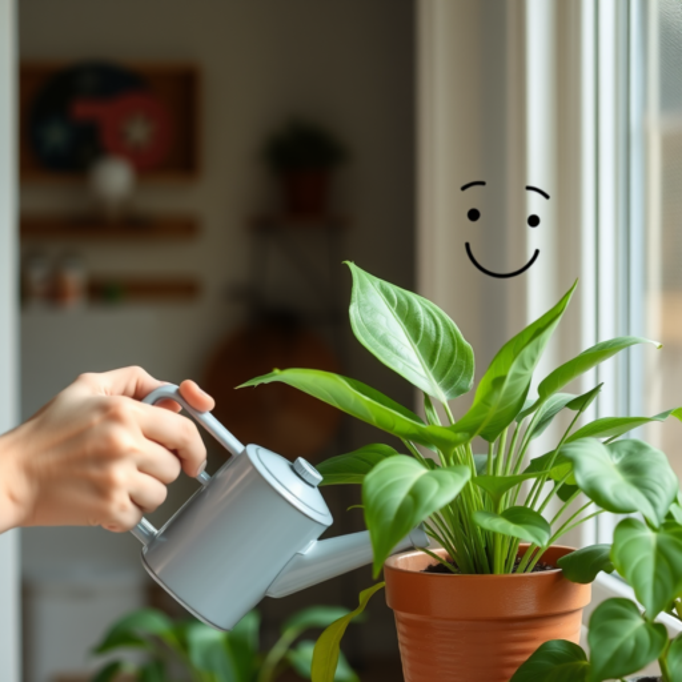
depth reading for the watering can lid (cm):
111.6
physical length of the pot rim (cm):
15.9
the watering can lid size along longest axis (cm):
9.1
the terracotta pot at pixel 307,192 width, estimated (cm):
14.5
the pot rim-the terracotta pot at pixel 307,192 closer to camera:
pot rim
